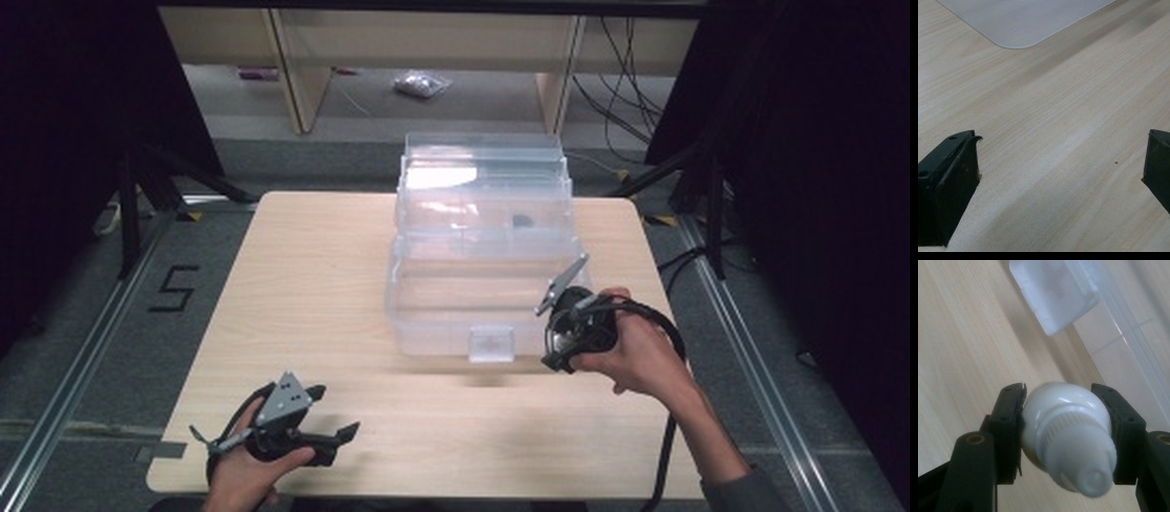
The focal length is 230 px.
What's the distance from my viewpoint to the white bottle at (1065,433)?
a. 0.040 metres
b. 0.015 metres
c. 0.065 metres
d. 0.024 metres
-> c. 0.065 metres
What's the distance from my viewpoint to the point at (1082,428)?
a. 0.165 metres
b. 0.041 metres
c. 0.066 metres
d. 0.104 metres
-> c. 0.066 metres
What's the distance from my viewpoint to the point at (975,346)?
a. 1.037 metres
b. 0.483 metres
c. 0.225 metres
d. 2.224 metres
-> c. 0.225 metres
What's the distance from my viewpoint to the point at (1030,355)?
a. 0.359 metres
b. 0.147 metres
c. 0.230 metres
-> c. 0.230 metres
